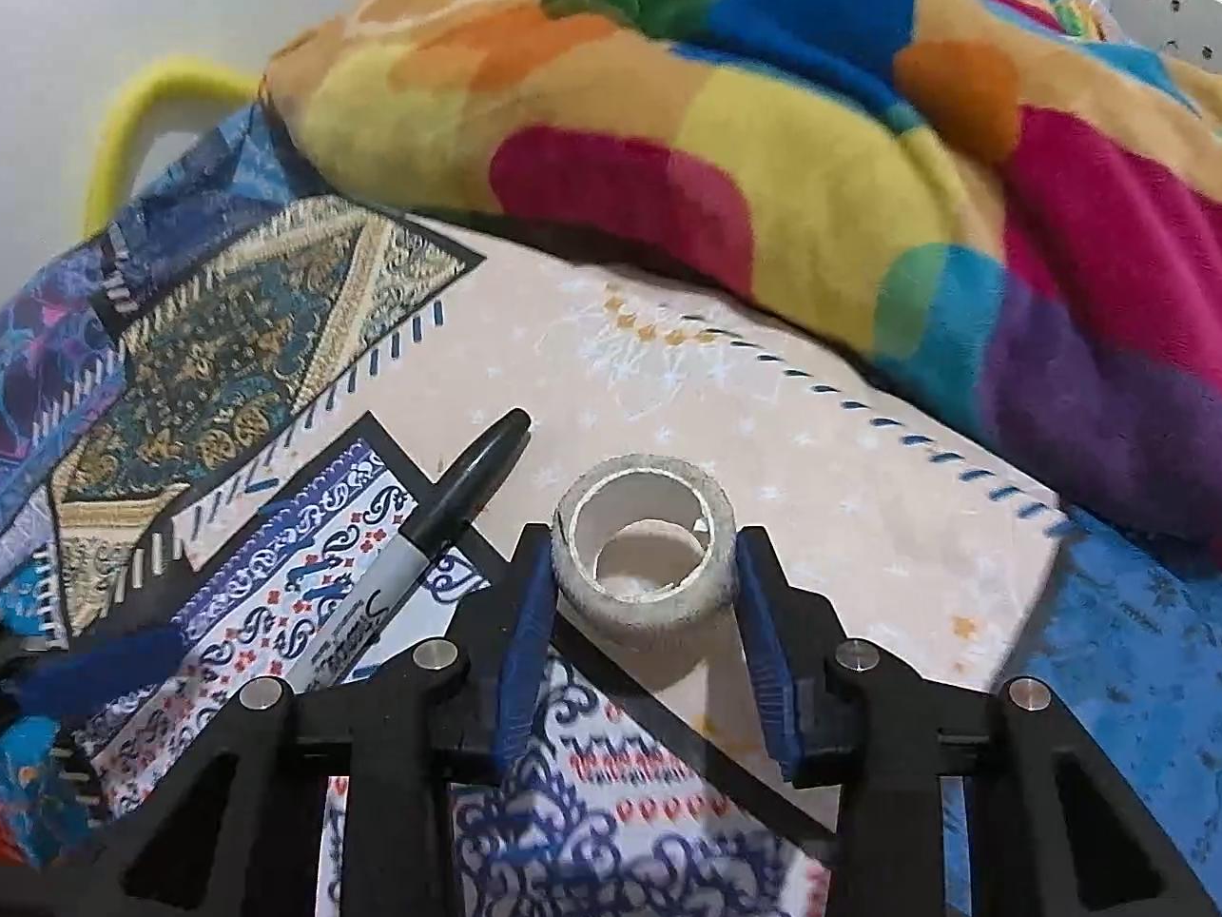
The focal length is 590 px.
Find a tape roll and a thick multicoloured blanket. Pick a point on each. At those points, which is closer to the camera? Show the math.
Tape roll: at (630, 490), depth ≈ 12.2 cm
Thick multicoloured blanket: at (1121, 266), depth ≈ 14.8 cm
Comparison: 12.2 < 14.8
Answer: tape roll
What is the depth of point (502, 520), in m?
0.15
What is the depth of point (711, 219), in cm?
22.2
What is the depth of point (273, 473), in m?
0.17
